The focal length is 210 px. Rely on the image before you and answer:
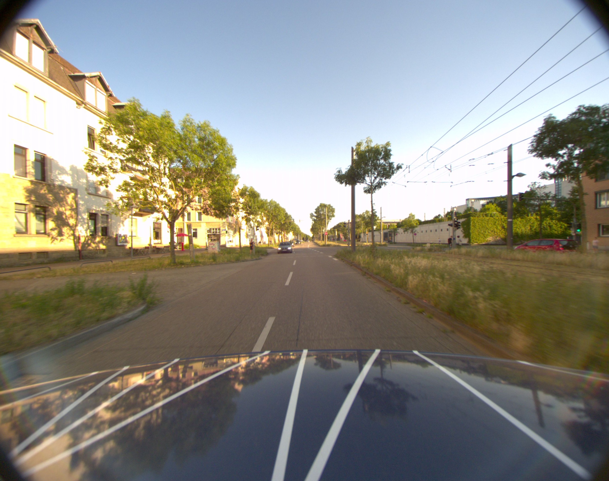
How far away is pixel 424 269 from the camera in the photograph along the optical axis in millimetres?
7128

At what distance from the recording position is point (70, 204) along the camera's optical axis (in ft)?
49.3

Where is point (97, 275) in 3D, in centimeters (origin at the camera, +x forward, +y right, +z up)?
(1025, -1000, -156)

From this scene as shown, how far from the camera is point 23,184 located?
41.3ft

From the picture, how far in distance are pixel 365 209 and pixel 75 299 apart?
186 feet

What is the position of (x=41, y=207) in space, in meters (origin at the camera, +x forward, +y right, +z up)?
(13.45, -16.59, 2.21)

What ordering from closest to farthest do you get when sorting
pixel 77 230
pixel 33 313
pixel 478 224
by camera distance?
pixel 33 313
pixel 77 230
pixel 478 224

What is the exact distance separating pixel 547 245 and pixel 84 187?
34.3 m

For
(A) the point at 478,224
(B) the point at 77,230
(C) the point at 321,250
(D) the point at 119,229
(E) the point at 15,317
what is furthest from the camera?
(A) the point at 478,224

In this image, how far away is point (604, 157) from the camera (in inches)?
461

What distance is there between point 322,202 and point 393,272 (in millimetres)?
49631

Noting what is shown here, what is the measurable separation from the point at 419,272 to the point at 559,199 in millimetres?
26525

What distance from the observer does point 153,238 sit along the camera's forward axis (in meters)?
24.0

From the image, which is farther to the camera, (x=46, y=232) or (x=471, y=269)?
(x=46, y=232)

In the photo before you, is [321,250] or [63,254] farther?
[321,250]

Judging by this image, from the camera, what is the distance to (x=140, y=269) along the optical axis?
12039mm

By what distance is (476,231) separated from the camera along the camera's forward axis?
44.0 metres

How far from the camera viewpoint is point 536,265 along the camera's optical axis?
10.6m

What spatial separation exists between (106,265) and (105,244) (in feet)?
20.6

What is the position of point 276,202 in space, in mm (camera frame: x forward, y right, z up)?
(41858, -5794, 7866)

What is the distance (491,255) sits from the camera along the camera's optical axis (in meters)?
14.5

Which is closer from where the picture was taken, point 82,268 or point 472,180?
point 82,268

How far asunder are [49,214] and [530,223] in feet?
227
